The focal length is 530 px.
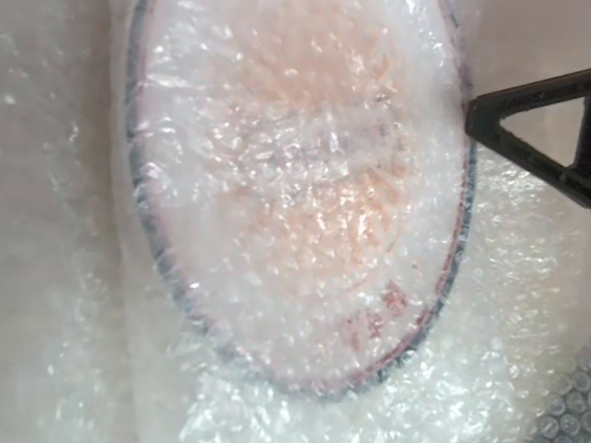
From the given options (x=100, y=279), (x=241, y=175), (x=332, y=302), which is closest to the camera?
(x=100, y=279)

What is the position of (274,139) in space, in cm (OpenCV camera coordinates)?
(-0.6, -2.7, 18.7)

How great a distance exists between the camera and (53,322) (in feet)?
0.472

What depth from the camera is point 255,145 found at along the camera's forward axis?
182mm

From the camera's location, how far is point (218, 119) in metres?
0.171

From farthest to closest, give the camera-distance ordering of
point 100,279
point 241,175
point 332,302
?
point 332,302
point 241,175
point 100,279

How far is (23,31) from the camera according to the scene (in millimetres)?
135

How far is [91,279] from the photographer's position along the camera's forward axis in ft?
0.490

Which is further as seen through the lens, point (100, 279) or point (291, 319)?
point (291, 319)

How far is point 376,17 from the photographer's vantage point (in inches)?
8.87

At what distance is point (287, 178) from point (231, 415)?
77 millimetres

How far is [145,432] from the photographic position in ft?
0.532

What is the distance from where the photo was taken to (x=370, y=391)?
0.752 feet

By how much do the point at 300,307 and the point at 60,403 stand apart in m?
0.083

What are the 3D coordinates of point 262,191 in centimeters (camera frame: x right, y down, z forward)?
(-1.0, -1.0, 18.4)

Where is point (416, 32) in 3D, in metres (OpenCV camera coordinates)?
(0.059, -0.085, 0.246)

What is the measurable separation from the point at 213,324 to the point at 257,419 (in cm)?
3.8

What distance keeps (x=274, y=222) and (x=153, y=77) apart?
0.201 ft

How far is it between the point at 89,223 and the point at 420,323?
0.538 feet

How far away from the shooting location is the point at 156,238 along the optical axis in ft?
0.524

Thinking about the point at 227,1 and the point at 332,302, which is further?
the point at 332,302

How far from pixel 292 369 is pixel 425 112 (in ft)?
0.431

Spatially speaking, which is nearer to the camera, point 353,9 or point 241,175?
point 241,175
